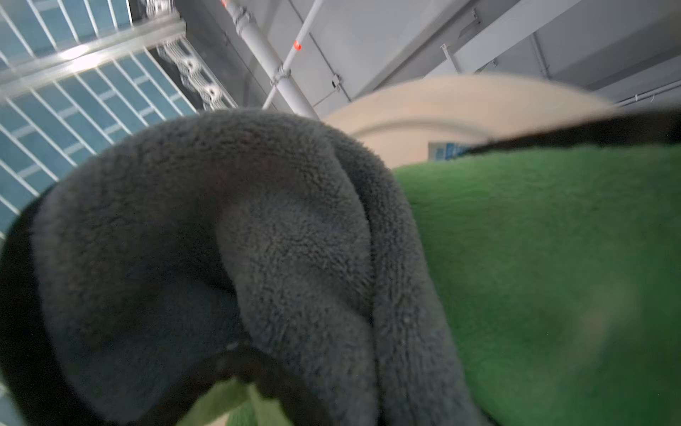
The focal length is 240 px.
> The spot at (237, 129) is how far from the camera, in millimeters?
61 mm
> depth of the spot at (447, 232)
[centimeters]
6.8 cm
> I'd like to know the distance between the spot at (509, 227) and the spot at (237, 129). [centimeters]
7.5 cm
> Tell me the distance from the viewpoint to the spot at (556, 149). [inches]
2.5 in
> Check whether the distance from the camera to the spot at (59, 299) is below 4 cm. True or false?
False
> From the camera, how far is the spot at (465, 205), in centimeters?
6.7 cm
